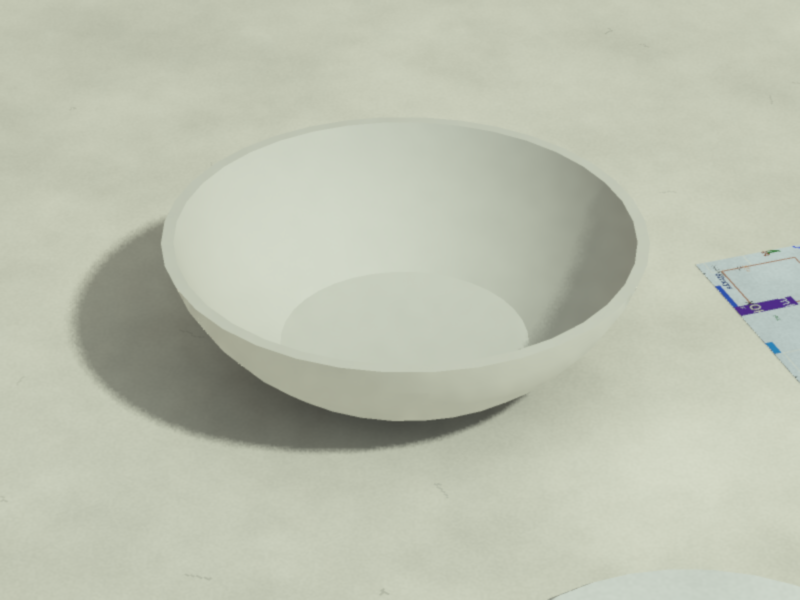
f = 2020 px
What's the z-distance of the spot at (579, 235) from the camera?
Answer:
Looks like 521 mm.
Would the spot at (230, 354) be more than 400 mm from the camera in this shot?
Answer:
Yep.
For the spot at (681, 239) and the spot at (794, 520), which is farther from the camera?
Answer:
Probably the spot at (681, 239).
Could you estimate how far the spot at (553, 286) is from the camera?
Answer:
The camera is 520 mm from the spot at (553, 286).
